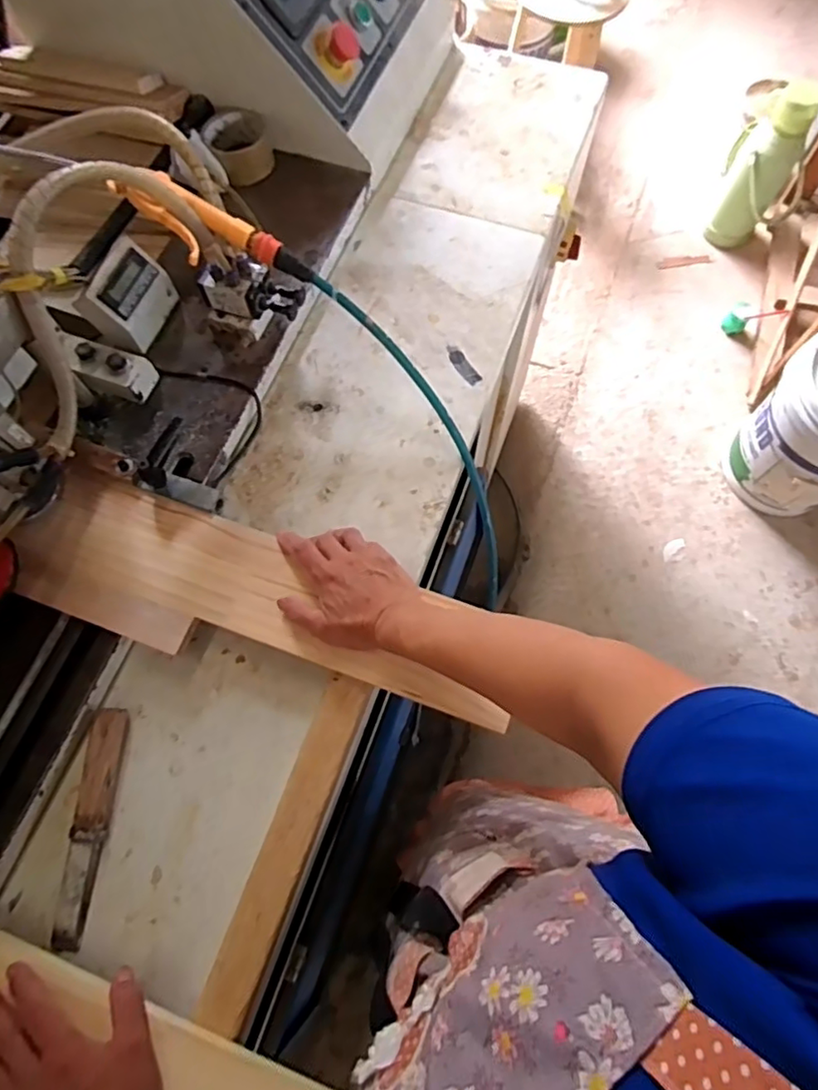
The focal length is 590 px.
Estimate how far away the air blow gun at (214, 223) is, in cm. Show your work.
Edge pixels: (107, 182), (311, 283)
Actual size ≈ 22.1 cm
Apparent size = √((311 - 107)² + (283 - 182)²) = 228 px
Depth = focal length × actual size / apparent size = 590 × 22.1 / 228 = 57.2 cm
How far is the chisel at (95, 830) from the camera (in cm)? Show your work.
Edge pixels: (113, 708), (66, 953)
Actual size ≈ 22.0 cm
Apparent size = √((113 - 66)² + (953 - 708)²) = 249 px
Depth = focal length × actual size / apparent size = 590 × 22.0 / 249 = 52.1 cm
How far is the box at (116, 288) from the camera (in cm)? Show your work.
Edge pixels: (50, 305), (179, 295)
Actual size ≈ 14.4 cm
Apparent size = √((179 - 50)² + (305 - 295)²) = 129 px
Depth = focal length × actual size / apparent size = 590 × 14.4 / 129 = 65.9 cm
